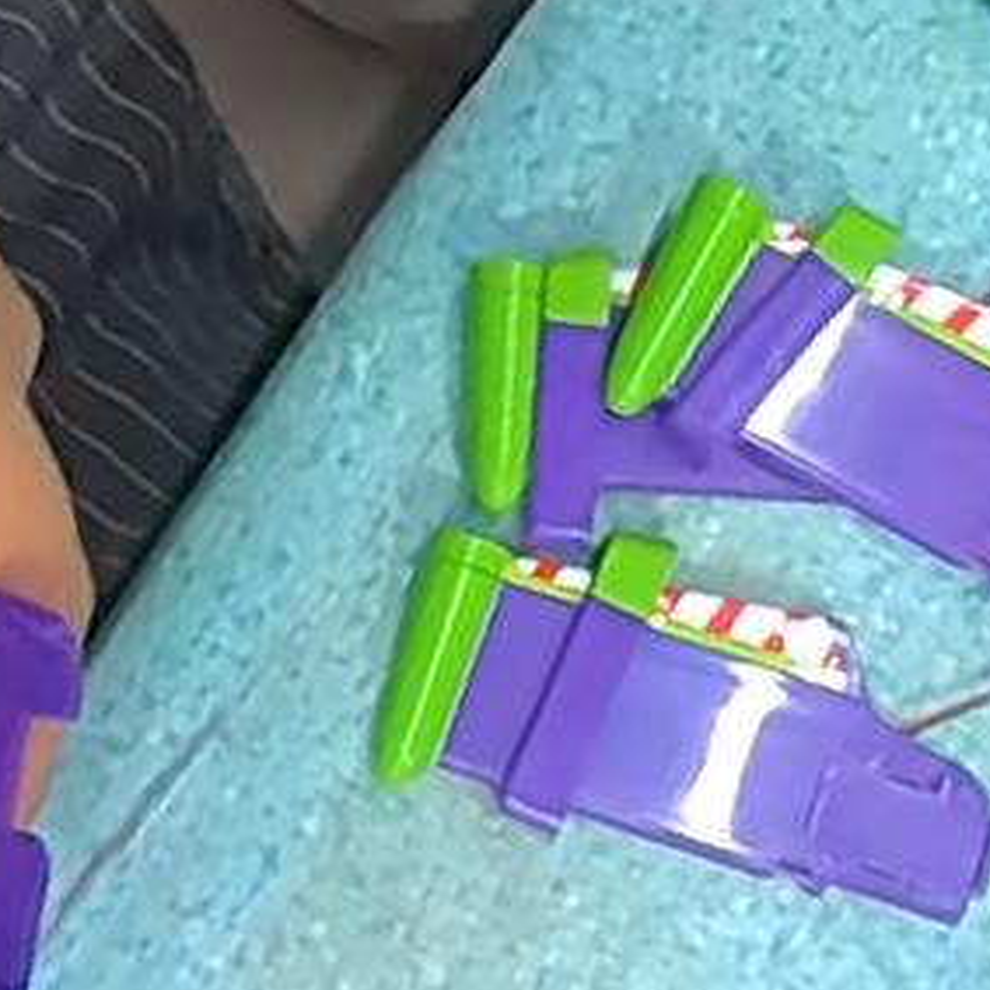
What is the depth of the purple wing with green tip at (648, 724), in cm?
29.9
